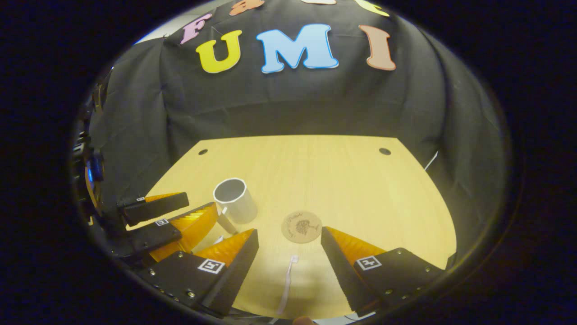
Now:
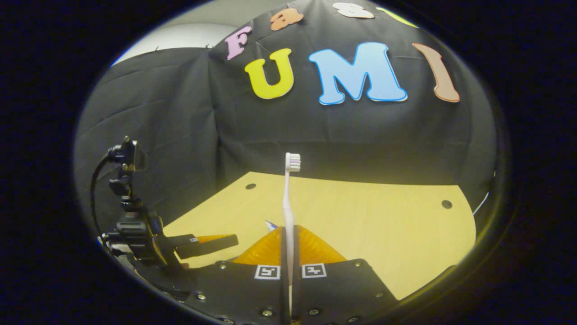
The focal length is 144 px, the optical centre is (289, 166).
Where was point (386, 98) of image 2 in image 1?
[320, 65]
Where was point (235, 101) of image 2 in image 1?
[184, 78]
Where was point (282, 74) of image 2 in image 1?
[231, 51]
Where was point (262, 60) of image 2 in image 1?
[213, 41]
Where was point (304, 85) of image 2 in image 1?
[249, 58]
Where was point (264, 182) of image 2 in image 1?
[215, 146]
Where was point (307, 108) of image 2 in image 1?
[250, 77]
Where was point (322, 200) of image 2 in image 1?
[266, 153]
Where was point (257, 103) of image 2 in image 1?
[204, 78]
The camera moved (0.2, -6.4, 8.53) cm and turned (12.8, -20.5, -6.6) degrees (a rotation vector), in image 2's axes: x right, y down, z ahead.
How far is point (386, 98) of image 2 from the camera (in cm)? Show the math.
Match in image 1: (320, 65)
Lens distortion: too large to triangulate
Depth by eye ≈ 35.7 cm
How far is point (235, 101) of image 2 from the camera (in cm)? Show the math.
Match in image 1: (184, 78)
Lens distortion: too large to triangulate
Depth by eye ≈ 75.6 cm
